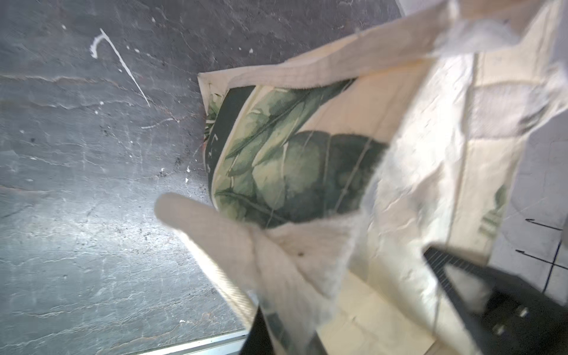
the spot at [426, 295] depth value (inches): 8.1
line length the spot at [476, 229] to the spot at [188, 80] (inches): 12.8
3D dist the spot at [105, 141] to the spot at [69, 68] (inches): 2.5
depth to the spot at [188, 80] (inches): 9.3
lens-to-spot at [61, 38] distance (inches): 6.8
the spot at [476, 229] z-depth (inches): 6.8
